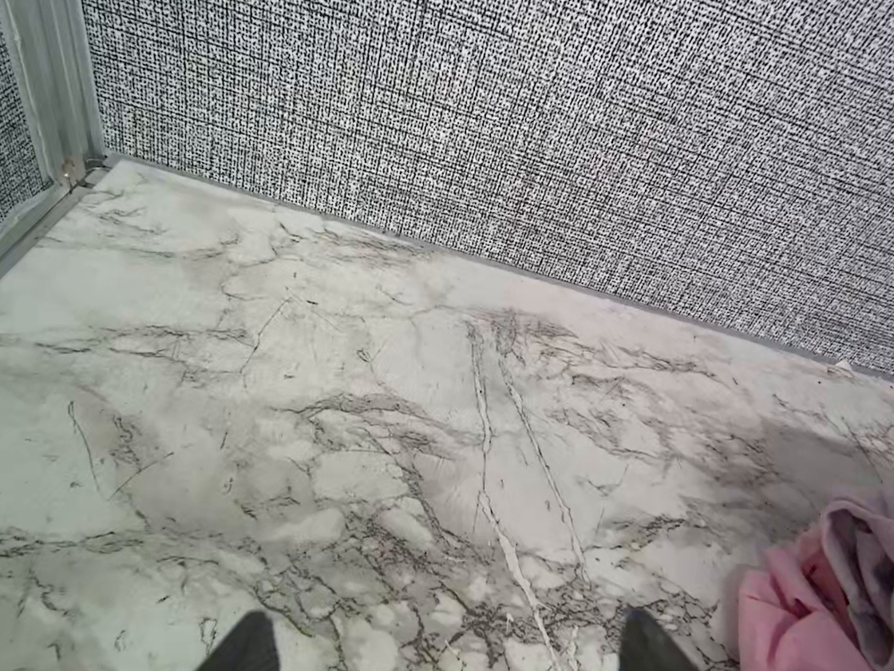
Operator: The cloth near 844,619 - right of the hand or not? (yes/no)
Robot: Yes.
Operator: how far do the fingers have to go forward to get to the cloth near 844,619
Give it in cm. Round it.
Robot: The cloth near 844,619: 15 centimeters.
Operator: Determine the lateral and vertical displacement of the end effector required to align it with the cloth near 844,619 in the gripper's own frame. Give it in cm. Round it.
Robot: Move the gripper 25 centimeters right and 20 centimeters down.
